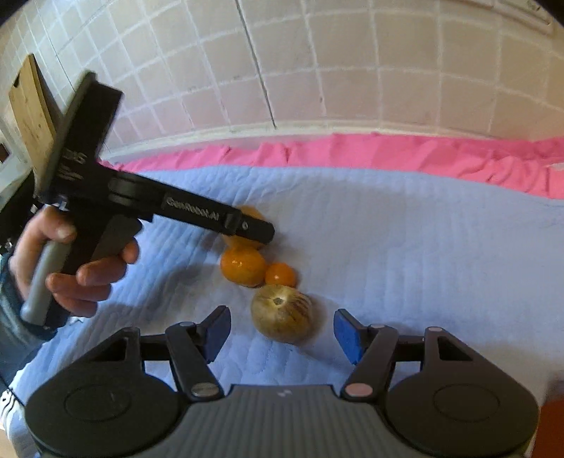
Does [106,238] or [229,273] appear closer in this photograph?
[106,238]

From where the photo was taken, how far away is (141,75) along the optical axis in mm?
336

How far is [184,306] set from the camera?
0.222 metres

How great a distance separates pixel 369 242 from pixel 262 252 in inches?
3.84

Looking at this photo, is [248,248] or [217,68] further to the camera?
[217,68]

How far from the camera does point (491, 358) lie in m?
0.143

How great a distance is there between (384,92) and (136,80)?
1.334 ft

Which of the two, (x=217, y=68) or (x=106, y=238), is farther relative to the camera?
(x=217, y=68)

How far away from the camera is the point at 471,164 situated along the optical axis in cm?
24.6

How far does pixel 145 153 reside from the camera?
40.4 centimetres

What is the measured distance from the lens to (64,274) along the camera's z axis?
14.2 centimetres

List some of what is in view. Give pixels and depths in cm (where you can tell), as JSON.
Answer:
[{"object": "striped tan fruit", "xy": [282, 319], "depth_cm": 13.1}, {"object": "wooden board", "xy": [30, 112]}, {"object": "blue quilted mat", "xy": [405, 246], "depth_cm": 21.8}, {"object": "yellow-orange fruit", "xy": [252, 213]}, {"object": "small orange", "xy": [281, 275], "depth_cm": 20.7}]

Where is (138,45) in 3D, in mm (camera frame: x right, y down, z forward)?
(-237, -334, 284)

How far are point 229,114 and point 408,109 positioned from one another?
0.861 ft

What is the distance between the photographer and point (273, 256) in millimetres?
240

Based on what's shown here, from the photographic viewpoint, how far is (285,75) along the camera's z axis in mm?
293

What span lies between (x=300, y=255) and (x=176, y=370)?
179mm

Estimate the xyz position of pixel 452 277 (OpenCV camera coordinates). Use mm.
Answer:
(142, 23, 190)
